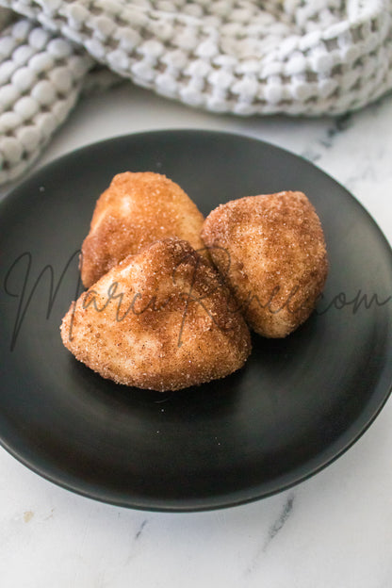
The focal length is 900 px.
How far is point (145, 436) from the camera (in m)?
0.385
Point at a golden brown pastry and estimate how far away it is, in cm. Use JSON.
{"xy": [157, 322], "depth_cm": 39.5}
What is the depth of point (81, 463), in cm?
37.3
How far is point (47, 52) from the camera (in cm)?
49.8
